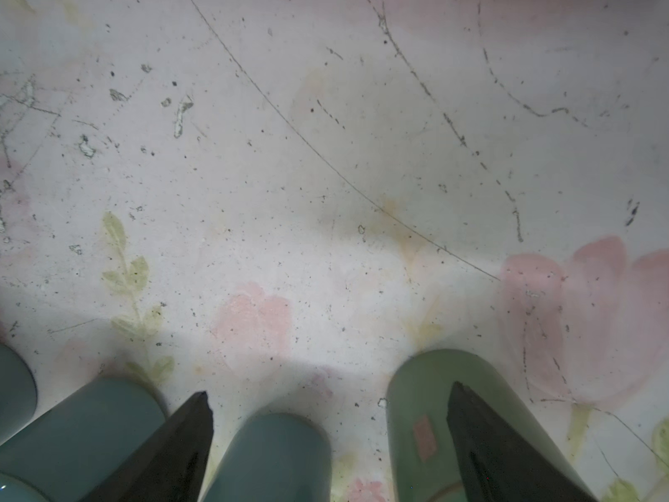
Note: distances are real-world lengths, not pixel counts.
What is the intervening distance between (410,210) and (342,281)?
57 mm

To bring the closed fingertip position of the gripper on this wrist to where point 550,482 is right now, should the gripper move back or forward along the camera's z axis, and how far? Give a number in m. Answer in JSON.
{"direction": "back", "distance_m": 0.037}

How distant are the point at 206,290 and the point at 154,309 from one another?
0.041 metres

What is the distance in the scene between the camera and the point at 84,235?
18.5 cm

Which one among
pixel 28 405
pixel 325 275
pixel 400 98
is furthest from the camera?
pixel 28 405

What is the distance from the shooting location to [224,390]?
200mm

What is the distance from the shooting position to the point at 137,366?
20.2cm

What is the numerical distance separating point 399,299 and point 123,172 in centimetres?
18.9

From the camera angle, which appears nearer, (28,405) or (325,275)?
(325,275)

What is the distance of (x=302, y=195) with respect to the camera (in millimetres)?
168

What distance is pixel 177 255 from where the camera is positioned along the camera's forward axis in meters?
0.183

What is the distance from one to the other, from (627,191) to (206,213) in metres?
0.241

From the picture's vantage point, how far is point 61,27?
0.159 m

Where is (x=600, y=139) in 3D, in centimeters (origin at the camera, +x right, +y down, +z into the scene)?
(14.1, -5.5, 15.1)

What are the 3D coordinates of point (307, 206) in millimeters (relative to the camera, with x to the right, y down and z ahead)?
(-16, -25, 170)

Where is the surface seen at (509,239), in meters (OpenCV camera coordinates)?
(0.101, -0.007, 0.165)

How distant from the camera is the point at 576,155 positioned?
154 millimetres

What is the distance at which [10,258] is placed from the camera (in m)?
0.192

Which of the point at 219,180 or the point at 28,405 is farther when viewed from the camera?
the point at 28,405

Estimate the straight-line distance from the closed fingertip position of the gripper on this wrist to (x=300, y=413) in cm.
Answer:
12.0

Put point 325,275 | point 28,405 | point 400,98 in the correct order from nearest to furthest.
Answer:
point 400,98
point 325,275
point 28,405

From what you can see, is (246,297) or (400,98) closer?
(400,98)

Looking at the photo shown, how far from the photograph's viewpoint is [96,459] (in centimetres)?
15.5

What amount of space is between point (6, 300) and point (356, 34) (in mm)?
293

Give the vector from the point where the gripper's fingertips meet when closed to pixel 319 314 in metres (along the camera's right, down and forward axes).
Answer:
(-0.008, -0.011, 0.087)

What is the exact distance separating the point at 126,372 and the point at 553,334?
0.289 m

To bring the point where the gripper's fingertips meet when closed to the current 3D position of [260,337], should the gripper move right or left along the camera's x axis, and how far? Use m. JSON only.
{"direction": "left", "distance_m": 0.049}
